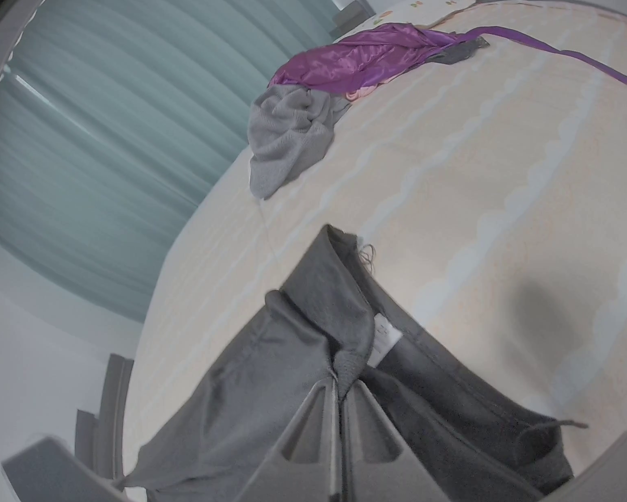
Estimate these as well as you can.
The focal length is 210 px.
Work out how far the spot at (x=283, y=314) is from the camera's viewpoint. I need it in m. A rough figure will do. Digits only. 0.14
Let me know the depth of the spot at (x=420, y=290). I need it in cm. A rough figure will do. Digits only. 11
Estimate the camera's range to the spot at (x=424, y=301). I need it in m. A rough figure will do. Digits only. 0.10
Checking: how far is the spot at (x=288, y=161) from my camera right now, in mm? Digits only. 289
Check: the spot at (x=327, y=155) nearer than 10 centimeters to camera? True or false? false
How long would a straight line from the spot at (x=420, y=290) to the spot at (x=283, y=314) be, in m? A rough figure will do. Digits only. 0.09
